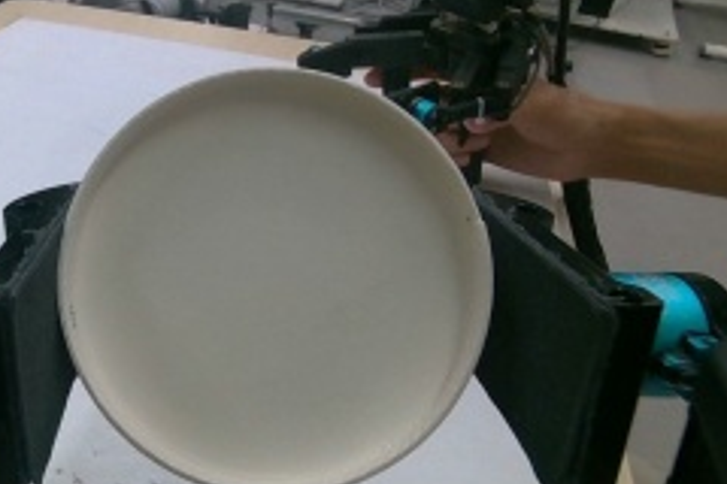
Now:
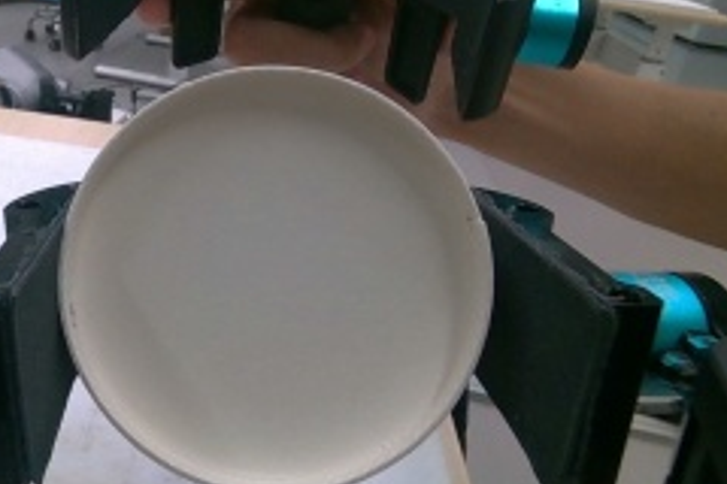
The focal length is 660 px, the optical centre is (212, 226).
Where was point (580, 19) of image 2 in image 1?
moved
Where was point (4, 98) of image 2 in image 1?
[146, 12]
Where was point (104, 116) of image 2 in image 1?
[243, 27]
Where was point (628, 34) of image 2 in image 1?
out of view
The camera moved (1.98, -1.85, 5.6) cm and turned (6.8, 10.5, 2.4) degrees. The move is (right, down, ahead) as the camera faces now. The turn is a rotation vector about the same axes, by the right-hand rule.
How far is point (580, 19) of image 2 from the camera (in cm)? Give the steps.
Same point in image 1: it moved, so can't triangulate
Depth by eye ≈ 12.5 cm
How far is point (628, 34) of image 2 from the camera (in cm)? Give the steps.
Same point in image 1: out of view, so can't triangulate
Depth by eye ≈ 314.0 cm
